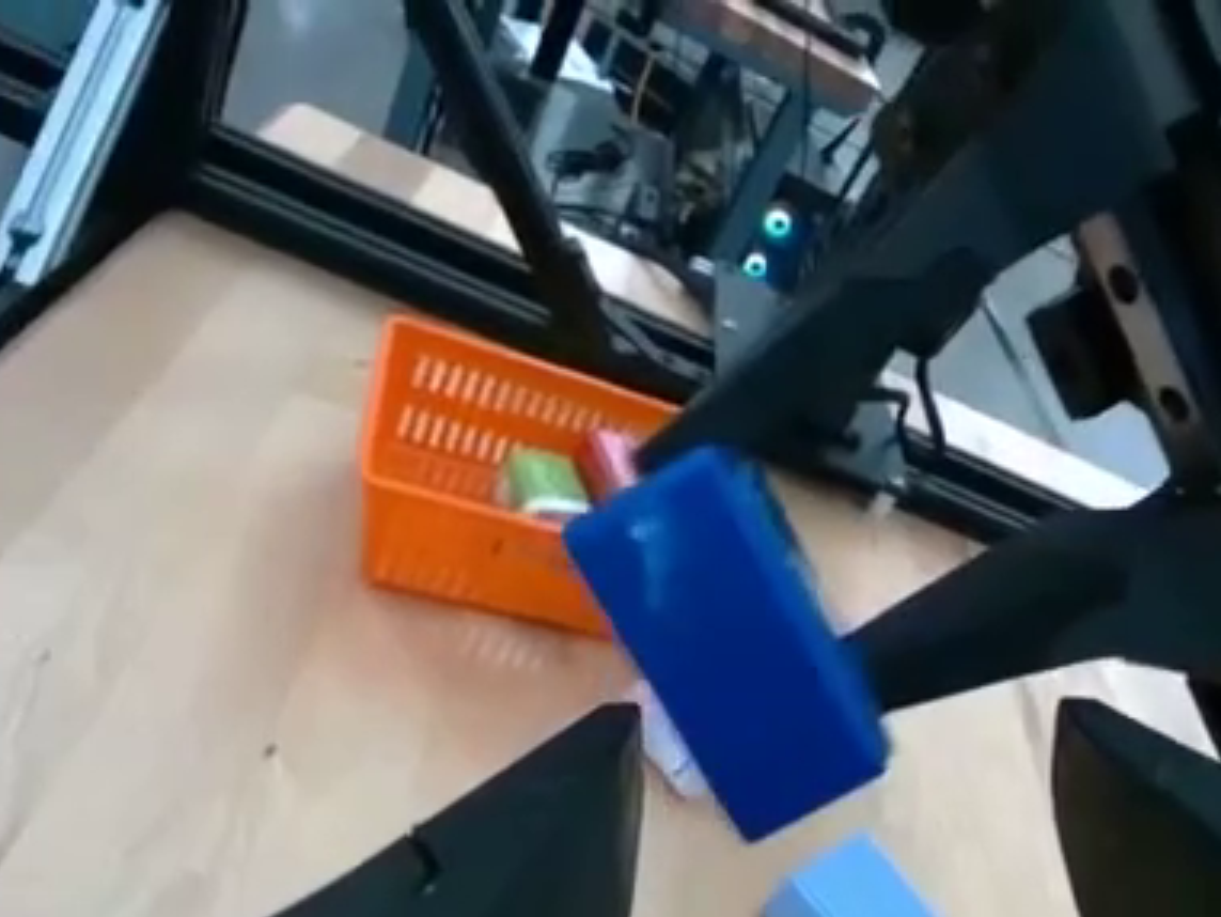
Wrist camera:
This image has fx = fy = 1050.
Question: I want the one farther from the camera, the blue block at pixel [684, 556] or the orange tray.
Answer: the orange tray

Question: need distance the blue block at pixel [684, 556] to the orange tray at pixel [469, 402]
Give it in centimeters.
Answer: 39 cm

Question: What does the blue block at pixel [684, 556] measure lengthwise? Give it in centimeters.
Answer: 4 cm

